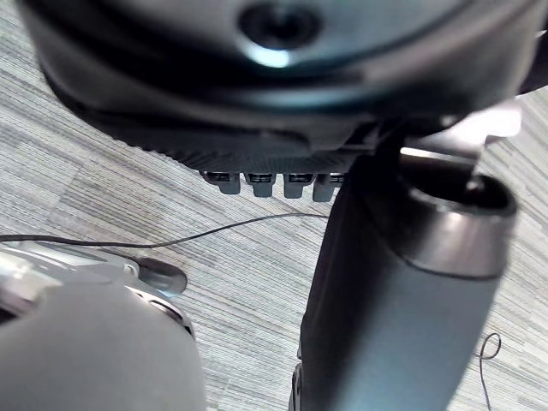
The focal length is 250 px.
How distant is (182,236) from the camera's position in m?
0.55

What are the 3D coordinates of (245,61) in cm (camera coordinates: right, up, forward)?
(-0.7, 2.7, 4.3)

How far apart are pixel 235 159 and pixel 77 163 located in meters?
0.59

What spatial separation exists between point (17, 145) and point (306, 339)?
0.67 m

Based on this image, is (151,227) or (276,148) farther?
(151,227)

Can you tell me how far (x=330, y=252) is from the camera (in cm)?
6.2

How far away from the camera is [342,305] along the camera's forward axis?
0.05 meters

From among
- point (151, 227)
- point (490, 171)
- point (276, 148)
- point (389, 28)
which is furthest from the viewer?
point (490, 171)

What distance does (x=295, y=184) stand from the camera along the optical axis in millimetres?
116

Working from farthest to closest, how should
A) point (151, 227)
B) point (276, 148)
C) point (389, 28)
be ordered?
point (151, 227) > point (276, 148) > point (389, 28)

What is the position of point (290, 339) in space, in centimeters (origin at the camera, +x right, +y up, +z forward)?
(1.4, -29.9, 63.4)

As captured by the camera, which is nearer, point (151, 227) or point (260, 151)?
point (260, 151)

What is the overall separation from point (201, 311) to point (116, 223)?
0.26 meters

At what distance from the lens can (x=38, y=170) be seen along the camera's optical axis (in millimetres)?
481

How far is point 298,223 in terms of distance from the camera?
646 mm

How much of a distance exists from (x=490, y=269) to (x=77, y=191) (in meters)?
0.64

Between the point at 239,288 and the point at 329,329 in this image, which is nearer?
the point at 329,329

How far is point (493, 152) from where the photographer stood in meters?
0.87

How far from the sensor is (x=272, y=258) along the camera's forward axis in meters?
0.62

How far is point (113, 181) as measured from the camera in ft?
1.69

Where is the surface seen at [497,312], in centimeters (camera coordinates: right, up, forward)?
(72.5, -31.9, 86.4)

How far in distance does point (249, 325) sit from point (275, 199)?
1.006 feet
